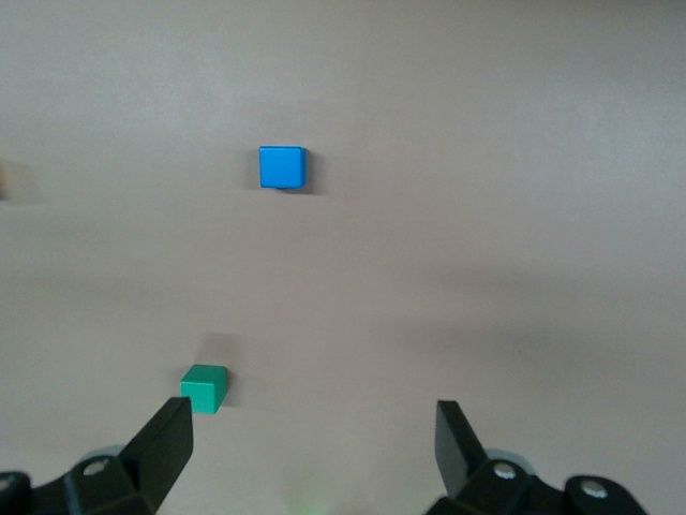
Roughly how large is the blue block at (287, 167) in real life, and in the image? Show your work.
True size ≈ 5.6 cm
Opposite edges: (259, 167), (306, 167)
Size in pixels = 306 - 259 = 47 px
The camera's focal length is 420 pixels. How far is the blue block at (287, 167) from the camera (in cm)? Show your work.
Distance from the camera = focal length · true size / size in pixels = 420 · 5.6 / 47 = 50.0 cm
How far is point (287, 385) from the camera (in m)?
0.620
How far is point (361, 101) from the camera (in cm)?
52.3
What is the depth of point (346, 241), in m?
0.566
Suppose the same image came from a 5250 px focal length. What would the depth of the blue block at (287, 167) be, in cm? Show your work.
Distance from the camera = focal length · true size / size in pixels = 5250 · 5.6 / 47 = 625.5 cm
